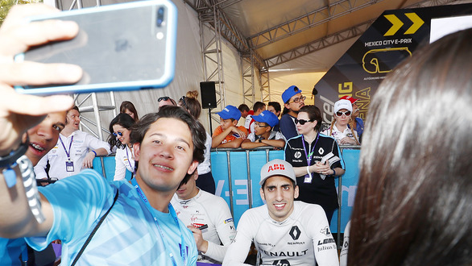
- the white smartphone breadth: 86mm.
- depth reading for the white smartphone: 383mm.
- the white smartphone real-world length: 165mm.
